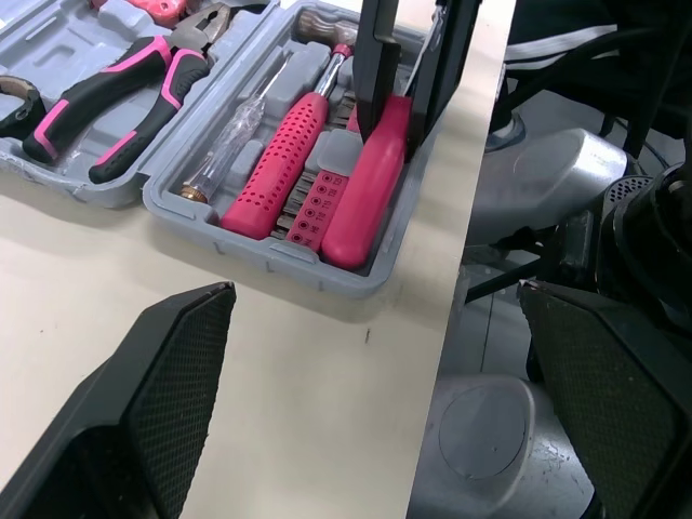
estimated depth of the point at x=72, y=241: 19.4cm
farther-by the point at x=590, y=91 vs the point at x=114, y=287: 64.3cm
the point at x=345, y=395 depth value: 17.3cm
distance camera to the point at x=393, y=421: 17.0cm
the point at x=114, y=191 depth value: 19.7cm
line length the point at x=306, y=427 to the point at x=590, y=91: 91.9cm
